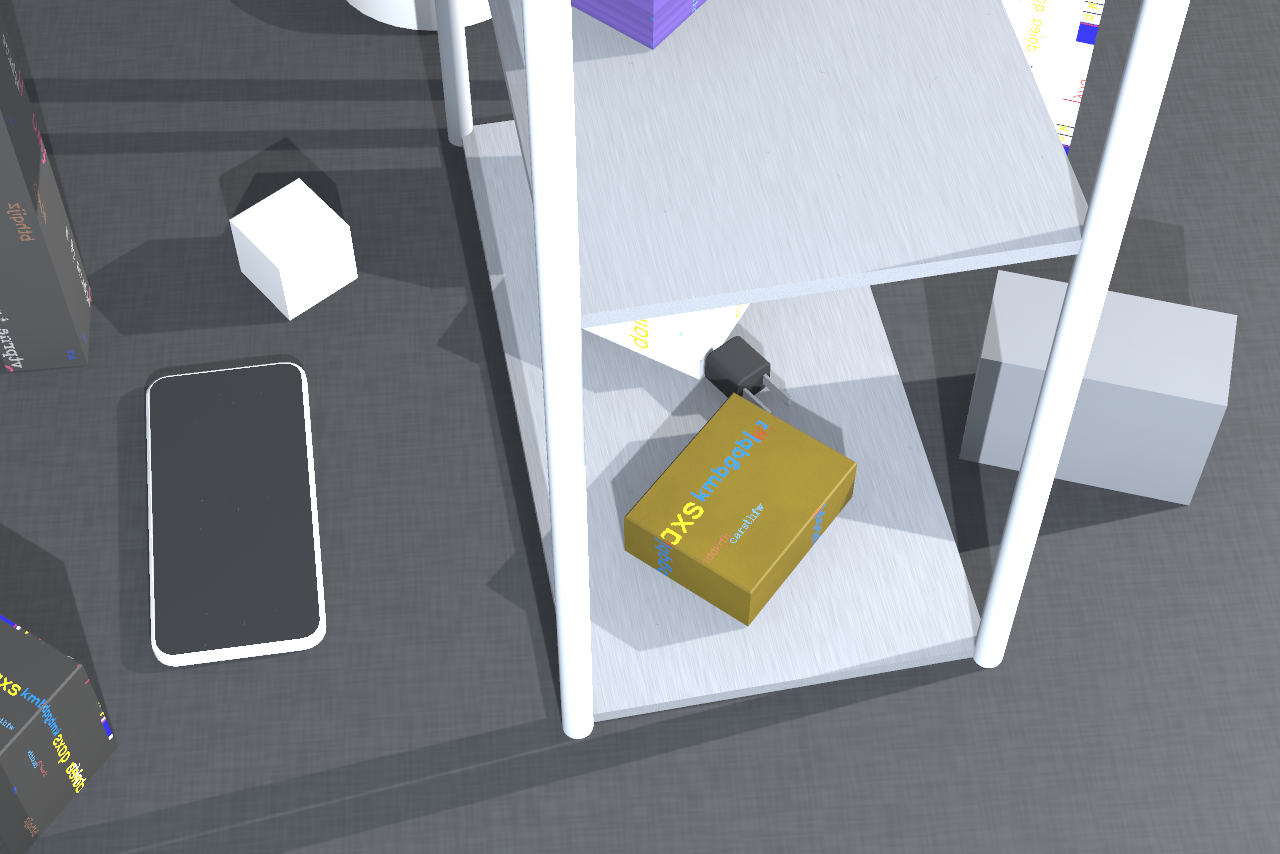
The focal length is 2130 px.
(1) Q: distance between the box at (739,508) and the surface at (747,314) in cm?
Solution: About 13.5 centimeters.
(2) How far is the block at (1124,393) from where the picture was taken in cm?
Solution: About 92.4 centimeters.
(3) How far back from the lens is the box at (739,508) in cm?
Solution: About 93.2 centimeters.
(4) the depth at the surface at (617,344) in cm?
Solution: About 102.1 centimeters.
